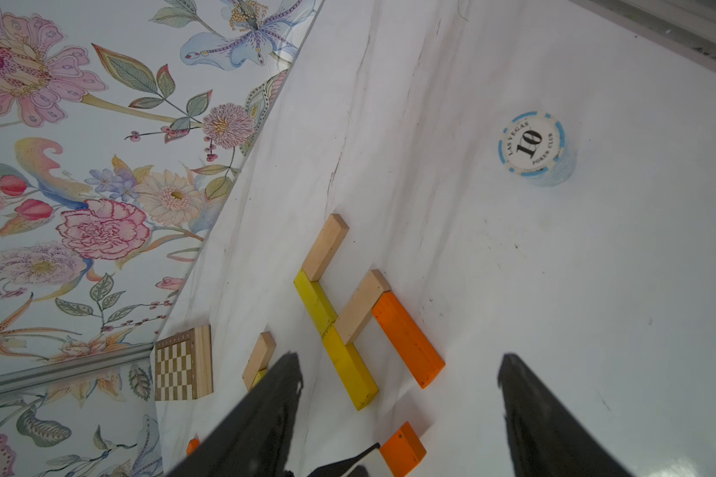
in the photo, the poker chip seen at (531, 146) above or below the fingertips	above
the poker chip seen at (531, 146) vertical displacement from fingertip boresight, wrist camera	up 38 mm
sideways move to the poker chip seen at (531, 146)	right 85 mm
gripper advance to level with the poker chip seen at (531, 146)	122 mm
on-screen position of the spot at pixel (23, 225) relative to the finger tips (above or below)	above
